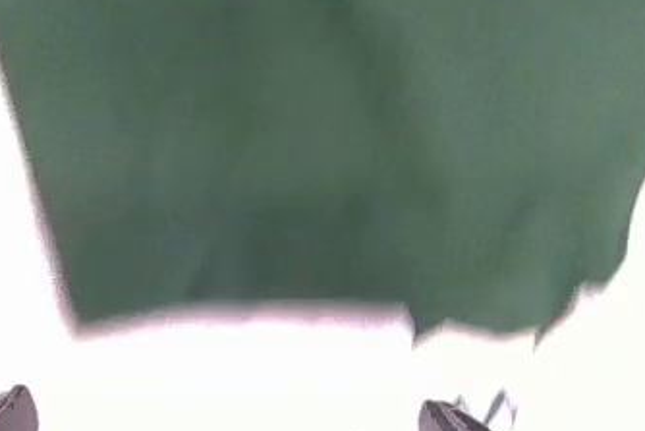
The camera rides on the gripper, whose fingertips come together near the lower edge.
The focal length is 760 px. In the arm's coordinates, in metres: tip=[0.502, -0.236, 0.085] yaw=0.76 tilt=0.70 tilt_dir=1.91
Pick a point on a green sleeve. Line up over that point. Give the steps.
Green sleeve: pixel (323, 76)
Spot straight below the gripper: (154, 326)
Gap right in the image: about 0.047 m
Gap up in the image: about 0.068 m
Image right, in the arm's axes = (cos(yaw), sin(yaw)) = (cos(0.76), sin(0.76)) = (0.725, 0.689)
Image up, in the arm's axes = (-sin(yaw), cos(yaw)) = (-0.689, 0.725)
Move = gap right * image right + gap up * image up = 0.047 * (0.725, 0.689) + 0.068 * (-0.689, 0.725) = (-0.013, 0.082) m
Target = tip + move = (0.502, -0.236) + (-0.013, 0.082) = (0.489, -0.154) m
Distance to move = sqrt((-0.013)^2 + 0.082^2) = 0.083 m
Lined up before the move (within 0.02 m)? 0.083 >= 0.02, so no
